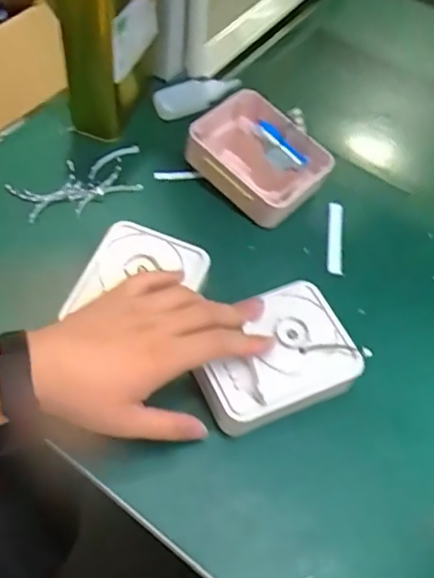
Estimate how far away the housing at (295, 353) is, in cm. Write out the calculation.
Edge pixels: (201, 390), (342, 324)
True span ≈ 13.2 cm
Span in pixels = √((342 - 201)² + (390 - 324)²) = 156 px
Focal length ≈ 560 px
Distance from the camera = focal length × true span / span in pixels = 560 × 13.2 / 156 = 47.4 cm
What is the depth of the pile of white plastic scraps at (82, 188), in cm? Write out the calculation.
Edge pixels: (13, 196), (139, 149)
True span ≈ 14.5 cm
Span in pixels = √((139 - 13)² + (196 - 149)²) = 134 px
Distance from the camera = focal length × true span / span in pixels = 560 × 14.5 / 134 = 60.6 cm
